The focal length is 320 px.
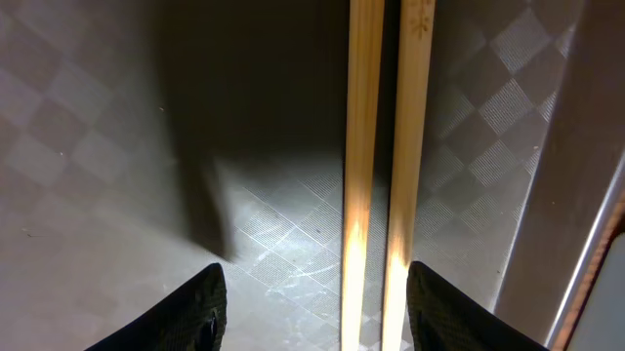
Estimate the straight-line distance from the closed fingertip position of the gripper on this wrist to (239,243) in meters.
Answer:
0.03

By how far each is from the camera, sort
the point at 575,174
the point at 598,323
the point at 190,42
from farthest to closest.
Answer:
the point at 598,323, the point at 575,174, the point at 190,42

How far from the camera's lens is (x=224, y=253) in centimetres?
10.6

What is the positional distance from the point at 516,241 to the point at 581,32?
6.7 centimetres

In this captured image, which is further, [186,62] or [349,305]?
[349,305]

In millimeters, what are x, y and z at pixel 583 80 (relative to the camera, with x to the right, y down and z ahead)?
(77, -26, 88)

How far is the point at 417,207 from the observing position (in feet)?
0.34

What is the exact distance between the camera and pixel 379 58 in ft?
0.27

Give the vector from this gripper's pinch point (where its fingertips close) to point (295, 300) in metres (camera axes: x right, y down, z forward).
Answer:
(-0.005, 0.012, 0.022)

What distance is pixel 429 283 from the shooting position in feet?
0.26

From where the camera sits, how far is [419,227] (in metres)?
0.11

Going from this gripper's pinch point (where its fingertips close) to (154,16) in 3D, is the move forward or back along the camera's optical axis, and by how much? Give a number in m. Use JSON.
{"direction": "back", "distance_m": 0.019}

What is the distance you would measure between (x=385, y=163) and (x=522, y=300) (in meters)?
0.08

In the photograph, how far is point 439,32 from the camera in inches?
3.21

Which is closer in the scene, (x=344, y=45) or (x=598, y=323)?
(x=344, y=45)

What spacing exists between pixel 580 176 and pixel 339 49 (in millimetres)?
86

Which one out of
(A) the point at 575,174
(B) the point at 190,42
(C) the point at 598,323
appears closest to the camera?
(B) the point at 190,42

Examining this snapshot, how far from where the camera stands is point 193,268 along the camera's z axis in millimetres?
107

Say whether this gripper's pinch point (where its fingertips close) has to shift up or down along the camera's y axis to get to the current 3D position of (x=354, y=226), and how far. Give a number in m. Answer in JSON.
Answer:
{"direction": "up", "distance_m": 0.018}

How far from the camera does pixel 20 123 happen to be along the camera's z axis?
0.275 ft

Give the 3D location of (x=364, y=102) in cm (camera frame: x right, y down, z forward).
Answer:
(1.5, -1.9, 8.5)

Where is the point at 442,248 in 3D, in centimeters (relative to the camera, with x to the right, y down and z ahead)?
(4.7, 2.6, 11.1)

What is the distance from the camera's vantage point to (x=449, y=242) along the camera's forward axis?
0.361 feet

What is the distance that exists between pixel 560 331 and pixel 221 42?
0.532 feet

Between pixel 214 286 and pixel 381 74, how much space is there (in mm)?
72

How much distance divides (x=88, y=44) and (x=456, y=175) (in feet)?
0.35
